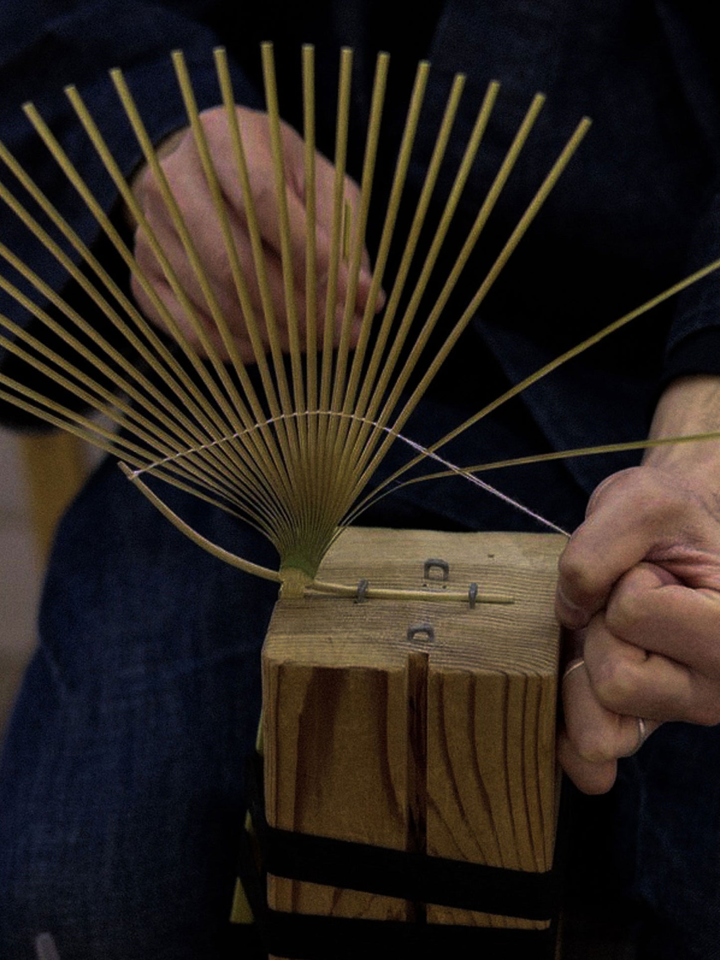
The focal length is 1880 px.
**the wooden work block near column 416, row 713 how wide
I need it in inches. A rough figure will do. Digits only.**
4

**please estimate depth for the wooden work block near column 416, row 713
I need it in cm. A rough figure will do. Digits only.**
61

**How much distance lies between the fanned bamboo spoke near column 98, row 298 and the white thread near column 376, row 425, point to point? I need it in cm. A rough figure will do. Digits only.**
10

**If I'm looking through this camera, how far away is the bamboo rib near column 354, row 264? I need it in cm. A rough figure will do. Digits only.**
59

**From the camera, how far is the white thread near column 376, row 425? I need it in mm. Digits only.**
611

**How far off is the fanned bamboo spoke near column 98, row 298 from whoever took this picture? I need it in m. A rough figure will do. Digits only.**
0.61

